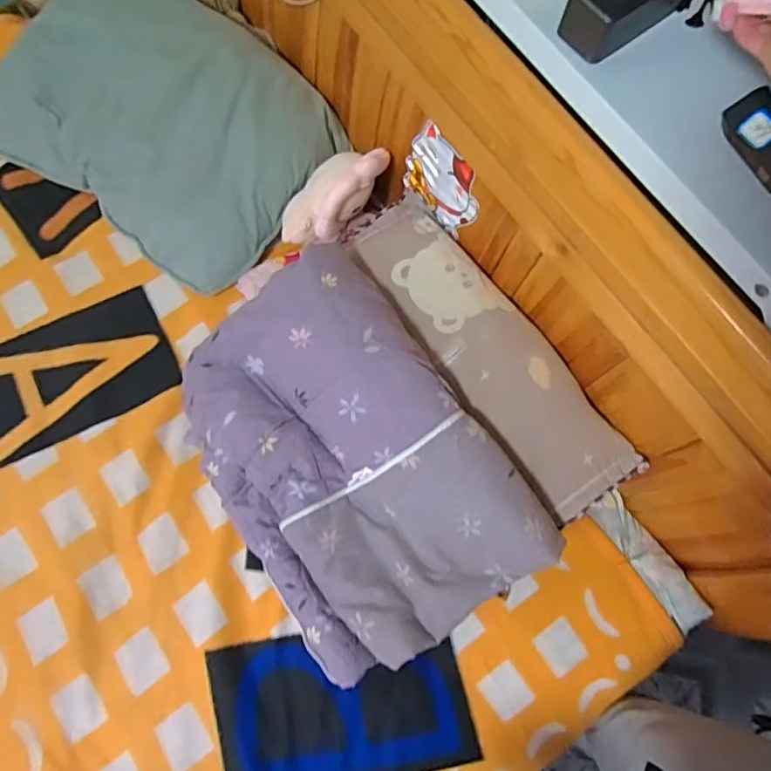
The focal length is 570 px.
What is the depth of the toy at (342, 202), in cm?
84.4
